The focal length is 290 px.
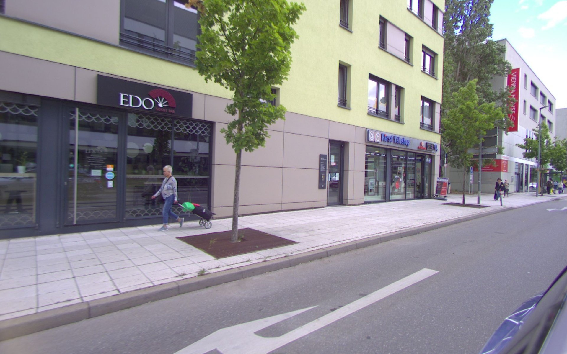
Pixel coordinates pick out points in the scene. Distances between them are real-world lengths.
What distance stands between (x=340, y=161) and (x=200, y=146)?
21.4 ft

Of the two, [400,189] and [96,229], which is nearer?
[96,229]

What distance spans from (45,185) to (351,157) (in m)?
10.7

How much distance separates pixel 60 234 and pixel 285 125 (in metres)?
7.19

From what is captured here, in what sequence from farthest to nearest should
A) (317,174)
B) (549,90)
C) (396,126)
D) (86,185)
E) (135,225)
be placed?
1. (549,90)
2. (396,126)
3. (317,174)
4. (86,185)
5. (135,225)

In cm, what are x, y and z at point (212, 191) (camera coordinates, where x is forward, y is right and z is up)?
(890, -204, -52)

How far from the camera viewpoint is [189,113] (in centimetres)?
819

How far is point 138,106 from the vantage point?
7.44 meters

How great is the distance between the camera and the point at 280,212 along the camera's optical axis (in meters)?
10.3

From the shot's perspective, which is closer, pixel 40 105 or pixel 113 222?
pixel 40 105

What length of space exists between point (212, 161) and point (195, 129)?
3.47 feet

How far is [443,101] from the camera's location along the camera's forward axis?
73.5 ft

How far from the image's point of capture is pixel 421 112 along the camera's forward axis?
56.8ft

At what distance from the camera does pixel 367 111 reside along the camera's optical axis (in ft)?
45.4

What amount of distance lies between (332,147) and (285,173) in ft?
16.0

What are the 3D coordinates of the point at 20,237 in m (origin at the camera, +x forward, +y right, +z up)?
(6.19, -5.48, -1.29)

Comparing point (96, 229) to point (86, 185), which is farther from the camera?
point (86, 185)

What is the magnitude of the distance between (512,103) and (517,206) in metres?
16.5

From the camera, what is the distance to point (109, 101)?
6952mm

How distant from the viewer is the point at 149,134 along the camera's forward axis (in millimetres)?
10947

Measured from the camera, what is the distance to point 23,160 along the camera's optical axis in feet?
20.8

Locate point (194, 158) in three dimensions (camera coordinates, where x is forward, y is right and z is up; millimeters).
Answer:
(9832, -2868, 492)

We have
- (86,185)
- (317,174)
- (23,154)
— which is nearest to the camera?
(23,154)
